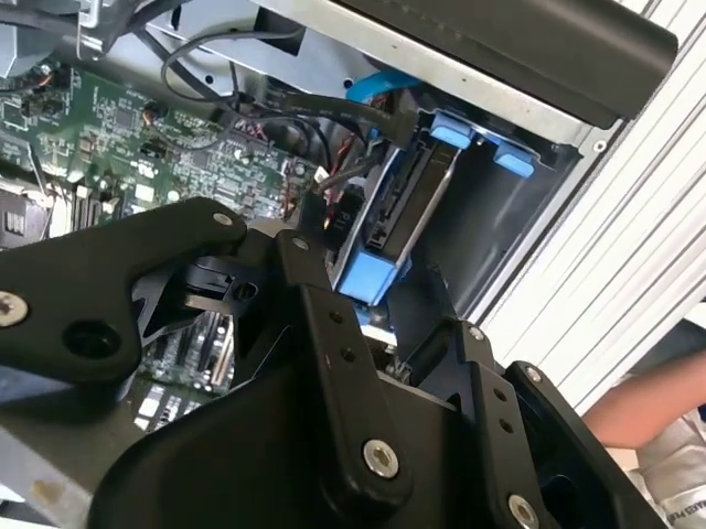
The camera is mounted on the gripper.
what is distance of point (479, 47) to the camera
Answer in a sentence.

That's 15.2 centimeters.

Please report the distance between the lens and point (174, 73). Tell me briefly.

Roughly 30.9 centimeters.

point (204, 21) further than 10 centimeters from cam
Answer yes or no.

yes

Camera-to-point (25, 121) range? Tell me briefly.

Roughly 32.0 centimeters from the viewpoint.

Looking at this photo, what's the depth of point (102, 312)? Answer in a sentence.

I'd say 6.8 centimeters.

